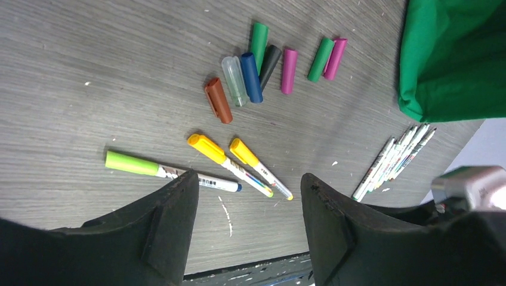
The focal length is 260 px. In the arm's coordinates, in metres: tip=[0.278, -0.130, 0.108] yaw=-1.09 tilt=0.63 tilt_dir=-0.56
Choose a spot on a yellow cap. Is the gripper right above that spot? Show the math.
Yellow cap: pixel (199, 141)
Spot straight below the gripper: (190, 114)
Error right in the image ≈ 0.001 m
Error up in the image ≈ -0.021 m
Image right, in the arm's axes = (cos(yaw), sin(yaw)) = (cos(-1.09), sin(-1.09)) = (0.462, -0.887)
Image up, in the arm's axes = (-sin(yaw), cos(yaw)) = (0.887, 0.462)
Move = error right · image right + error up · image up = 0.001 · (0.462, -0.887) + (-0.021) · (0.887, 0.462) = (-0.018, -0.011) m
Goal = tip + move = (0.278, -0.130) + (-0.018, -0.011) = (0.260, -0.141) m
Distance to move = √((-0.018)² + (-0.011)²) = 0.021 m
Lined up (within 0.02 m)? 0.021 ≥ 0.02, so no
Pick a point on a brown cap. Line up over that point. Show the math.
Brown cap: pixel (213, 89)
Spot straight below the gripper: (190, 114)
Error right in the image ≈ 0.017 m
Error up in the image ≈ 0.024 m
Image right, in the arm's axes = (cos(yaw), sin(yaw)) = (cos(-1.09), sin(-1.09)) = (0.462, -0.887)
Image up, in the arm's axes = (-sin(yaw), cos(yaw)) = (0.887, 0.462)
Move = error right · image right + error up · image up = 0.017 · (0.462, -0.887) + 0.024 · (0.887, 0.462) = (0.029, -0.004) m
Goal = tip + move = (0.278, -0.130) + (0.029, -0.004) = (0.307, -0.134) m
Distance to move = √(0.029² + (-0.004)²) = 0.029 m
Already lined up (within 0.02 m)? 0.029 ≥ 0.02, so no
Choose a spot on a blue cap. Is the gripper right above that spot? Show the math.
Blue cap: pixel (248, 65)
Spot straight below the gripper: (190, 114)
Error right in the image ≈ 0.045 m
Error up in the image ≈ 0.040 m
Image right, in the arm's axes = (cos(yaw), sin(yaw)) = (cos(-1.09), sin(-1.09)) = (0.462, -0.887)
Image up, in the arm's axes = (-sin(yaw), cos(yaw)) = (0.887, 0.462)
Move = error right · image right + error up · image up = 0.045 · (0.462, -0.887) + 0.040 · (0.887, 0.462) = (0.056, -0.021) m
Goal = tip + move = (0.278, -0.130) + (0.056, -0.021) = (0.334, -0.151) m
Distance to move = √(0.056² + (-0.021)²) = 0.060 m
Lined up (within 0.02 m)? 0.060 ≥ 0.02, so no
